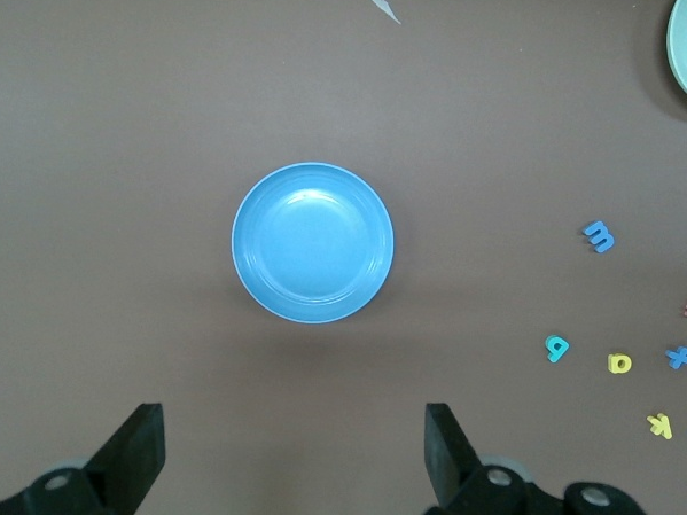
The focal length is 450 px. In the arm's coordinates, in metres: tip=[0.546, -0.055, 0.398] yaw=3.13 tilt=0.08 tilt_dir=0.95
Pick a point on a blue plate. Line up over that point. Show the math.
Blue plate: pixel (312, 243)
Spot straight below the gripper: (329, 246)
Gap right in the image ≈ -0.022 m
Gap up in the image ≈ 0.004 m
Image right, in the arm's axes = (cos(yaw), sin(yaw)) = (cos(3.13), sin(3.13)) = (-1.000, 0.012)
Image up, in the arm's axes = (-sin(yaw), cos(yaw)) = (-0.012, -1.000)
Move = gap right × image right + gap up × image up = -0.022 × (-1.000, 0.012) + 0.004 × (-0.012, -1.000) = (0.022, -0.004) m
Goal = tip + move = (0.546, -0.055) + (0.022, -0.004) = (0.568, -0.059) m
Length of the move = √(0.022² + (-0.004)²) = 0.022 m
Already lined up (within 0.02 m)? 0.022 ≥ 0.02, so no
